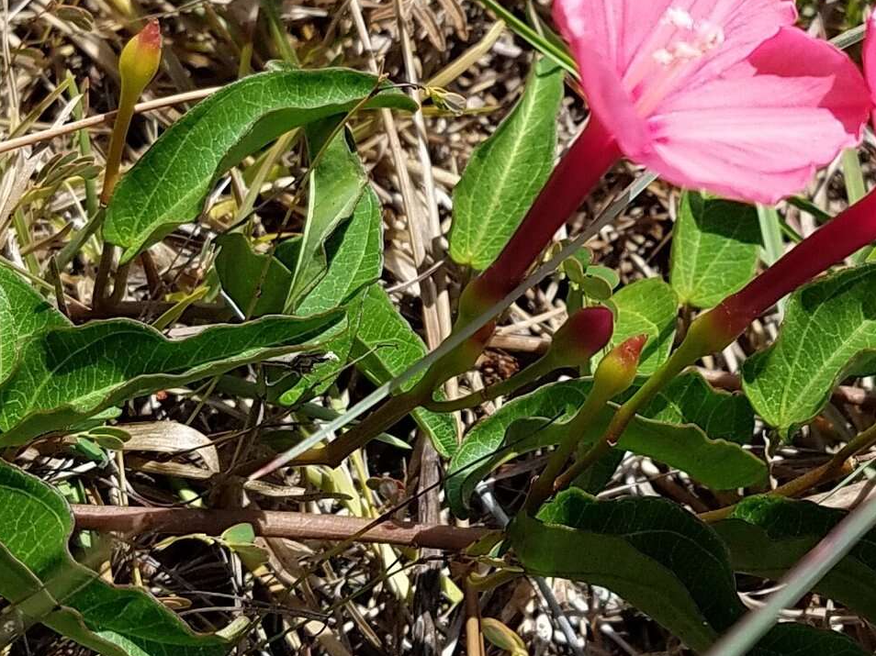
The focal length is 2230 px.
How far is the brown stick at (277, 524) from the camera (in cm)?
27.4
